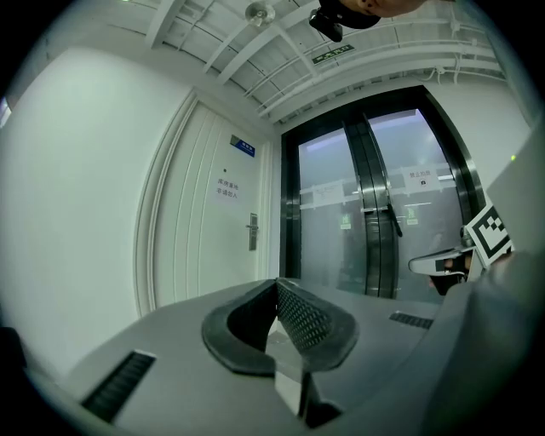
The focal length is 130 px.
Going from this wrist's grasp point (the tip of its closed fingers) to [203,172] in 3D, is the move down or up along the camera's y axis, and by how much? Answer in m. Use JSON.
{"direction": "up", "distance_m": 0.372}

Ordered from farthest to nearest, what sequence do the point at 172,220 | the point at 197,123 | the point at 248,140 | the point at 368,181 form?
1. the point at 248,140
2. the point at 368,181
3. the point at 197,123
4. the point at 172,220

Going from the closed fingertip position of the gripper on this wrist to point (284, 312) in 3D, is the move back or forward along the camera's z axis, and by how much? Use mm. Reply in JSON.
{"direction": "back", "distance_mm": 23}

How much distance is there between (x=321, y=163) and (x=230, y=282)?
1463 mm

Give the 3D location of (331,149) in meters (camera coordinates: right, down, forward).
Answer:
(0.644, -0.737, 1.258)

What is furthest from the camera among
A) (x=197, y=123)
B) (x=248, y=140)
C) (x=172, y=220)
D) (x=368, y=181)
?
(x=248, y=140)

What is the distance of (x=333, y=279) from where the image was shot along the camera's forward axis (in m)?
1.05

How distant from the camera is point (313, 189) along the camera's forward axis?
4.413 ft

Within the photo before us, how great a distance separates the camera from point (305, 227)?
1.34 meters

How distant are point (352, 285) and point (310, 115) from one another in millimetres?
1966

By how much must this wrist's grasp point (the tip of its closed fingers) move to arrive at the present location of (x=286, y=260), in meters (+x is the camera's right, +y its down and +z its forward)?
(0.131, 0.417, 1.207)

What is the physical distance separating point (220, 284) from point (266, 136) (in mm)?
1575

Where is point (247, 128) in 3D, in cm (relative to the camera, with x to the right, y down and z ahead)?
(-26.8, -90.5, 115.9)

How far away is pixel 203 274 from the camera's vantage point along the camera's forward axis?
769mm

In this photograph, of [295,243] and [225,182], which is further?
[295,243]

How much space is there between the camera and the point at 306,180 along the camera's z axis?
1.42 metres

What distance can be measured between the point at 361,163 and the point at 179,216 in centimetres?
152.6

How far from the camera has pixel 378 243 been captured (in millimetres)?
844

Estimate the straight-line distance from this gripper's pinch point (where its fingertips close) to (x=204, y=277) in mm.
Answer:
898

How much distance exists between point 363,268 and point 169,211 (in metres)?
1.46

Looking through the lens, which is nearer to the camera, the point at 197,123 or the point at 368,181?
the point at 197,123

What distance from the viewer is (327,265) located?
111.7cm

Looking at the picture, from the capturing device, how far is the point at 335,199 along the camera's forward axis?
1.16 meters

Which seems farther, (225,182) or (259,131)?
(259,131)

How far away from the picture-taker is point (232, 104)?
1.02 meters

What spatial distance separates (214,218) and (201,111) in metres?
0.91

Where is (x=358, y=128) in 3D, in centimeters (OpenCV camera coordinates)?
(88.7, -92.3, 104.7)
